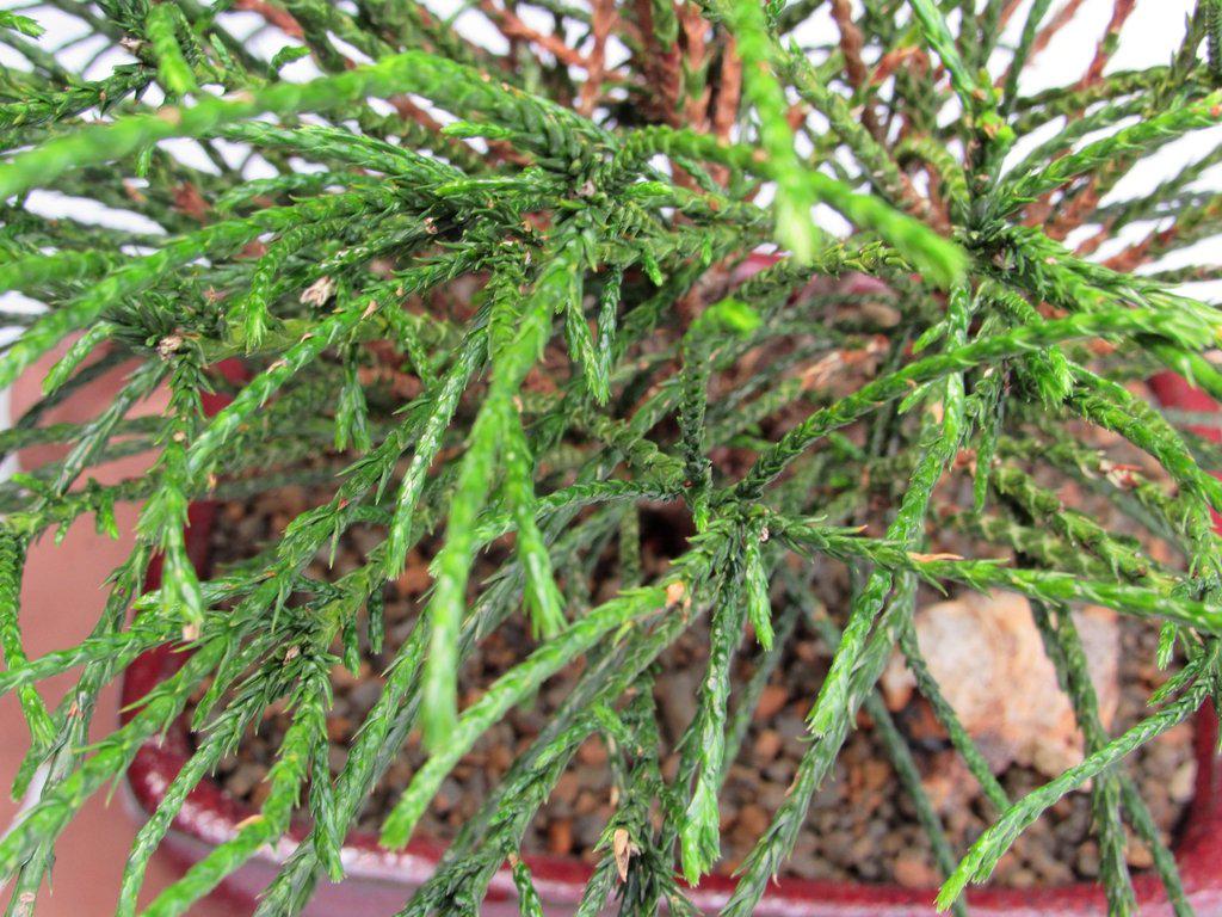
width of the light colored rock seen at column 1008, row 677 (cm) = 2.5
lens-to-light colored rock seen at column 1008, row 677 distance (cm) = 17.0
